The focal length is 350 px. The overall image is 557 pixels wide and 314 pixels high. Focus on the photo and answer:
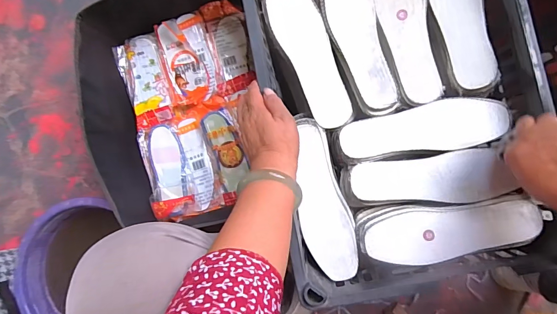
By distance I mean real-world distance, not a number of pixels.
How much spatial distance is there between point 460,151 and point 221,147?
408 mm

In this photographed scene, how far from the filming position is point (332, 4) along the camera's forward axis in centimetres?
51.9

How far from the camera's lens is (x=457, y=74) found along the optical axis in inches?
19.64

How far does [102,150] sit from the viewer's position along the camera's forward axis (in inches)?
23.81

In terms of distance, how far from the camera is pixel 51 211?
2.210 ft

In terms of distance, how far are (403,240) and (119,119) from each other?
0.539 m

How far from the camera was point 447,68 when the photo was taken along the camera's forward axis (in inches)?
20.00

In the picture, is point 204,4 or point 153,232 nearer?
point 153,232

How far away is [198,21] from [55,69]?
1.194 feet

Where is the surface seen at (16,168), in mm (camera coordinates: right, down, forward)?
(-589, 25, 793)

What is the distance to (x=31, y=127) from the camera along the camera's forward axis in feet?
2.624

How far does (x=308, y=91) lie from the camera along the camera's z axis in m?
0.522

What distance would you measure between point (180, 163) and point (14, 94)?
459 millimetres

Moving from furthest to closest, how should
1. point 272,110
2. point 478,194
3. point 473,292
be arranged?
point 473,292 → point 478,194 → point 272,110

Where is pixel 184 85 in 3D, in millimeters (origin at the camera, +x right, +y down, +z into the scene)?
(-190, -143, 711)

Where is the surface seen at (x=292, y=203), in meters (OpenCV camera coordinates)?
(0.015, 0.050, 0.387)

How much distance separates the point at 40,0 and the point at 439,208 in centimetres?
95.6

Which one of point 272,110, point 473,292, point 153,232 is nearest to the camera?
point 153,232

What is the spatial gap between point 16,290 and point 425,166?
0.777m

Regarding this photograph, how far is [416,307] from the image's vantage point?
68.9 centimetres

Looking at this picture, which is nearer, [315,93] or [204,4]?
[315,93]

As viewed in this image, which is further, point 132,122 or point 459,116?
point 132,122

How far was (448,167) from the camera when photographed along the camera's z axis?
0.491 meters
